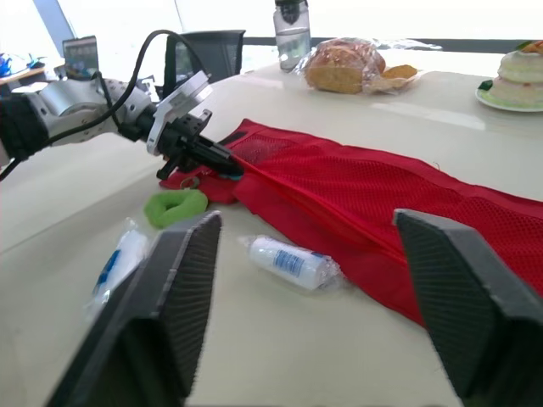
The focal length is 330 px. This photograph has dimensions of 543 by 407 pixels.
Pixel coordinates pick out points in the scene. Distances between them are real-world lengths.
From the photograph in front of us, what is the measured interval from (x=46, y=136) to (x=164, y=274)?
1.205ft

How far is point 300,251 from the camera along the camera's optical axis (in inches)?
10.84

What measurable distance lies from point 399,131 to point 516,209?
209 millimetres

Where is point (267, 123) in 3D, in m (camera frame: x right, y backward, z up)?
(-0.009, -0.559, 0.136)

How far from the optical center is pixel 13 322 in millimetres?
298

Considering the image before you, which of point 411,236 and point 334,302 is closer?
point 411,236

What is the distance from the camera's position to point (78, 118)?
360 mm

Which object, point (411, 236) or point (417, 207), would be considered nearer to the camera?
point (411, 236)

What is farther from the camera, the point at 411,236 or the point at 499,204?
the point at 499,204

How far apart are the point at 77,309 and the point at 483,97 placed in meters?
0.581

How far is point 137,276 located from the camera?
2.61 inches

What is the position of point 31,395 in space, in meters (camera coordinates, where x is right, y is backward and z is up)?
(-0.176, -0.236, -0.141)

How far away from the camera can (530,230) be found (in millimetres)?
261

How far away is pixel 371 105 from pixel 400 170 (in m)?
0.241

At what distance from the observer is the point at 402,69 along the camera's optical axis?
1.907ft

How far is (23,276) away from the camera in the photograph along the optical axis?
1.144 feet

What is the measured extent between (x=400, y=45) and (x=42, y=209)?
82.6 centimetres

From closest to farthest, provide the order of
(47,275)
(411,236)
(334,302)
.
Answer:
1. (411,236)
2. (334,302)
3. (47,275)

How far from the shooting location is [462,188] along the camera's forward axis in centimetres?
31.9

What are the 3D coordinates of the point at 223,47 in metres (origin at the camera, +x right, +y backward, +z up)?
(-0.157, -1.045, 0.497)

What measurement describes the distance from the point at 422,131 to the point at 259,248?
0.300m

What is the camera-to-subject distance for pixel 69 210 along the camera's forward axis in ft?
1.442

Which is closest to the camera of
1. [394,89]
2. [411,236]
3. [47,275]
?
[411,236]
